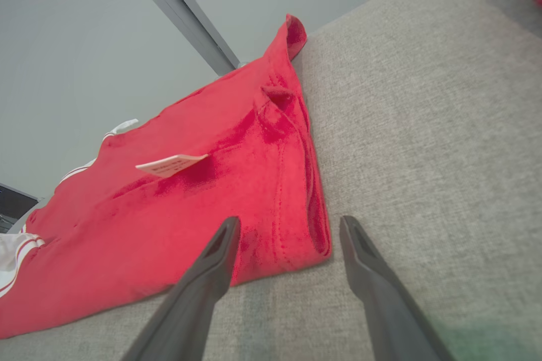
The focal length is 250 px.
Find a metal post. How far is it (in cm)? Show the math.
Pixel: (196, 34)
Endpoints: (187, 40), (210, 21)
Span in the image = sqrt((210 - 187)**2 + (40 - 21)**2) = 30 px
Physical span ~ 6.3 cm
Distance = focal length * physical span / span in the image = 250 * 6.3 / 30 = 52.5 cm
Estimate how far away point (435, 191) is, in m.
0.09
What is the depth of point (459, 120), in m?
0.10
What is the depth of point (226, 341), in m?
0.10
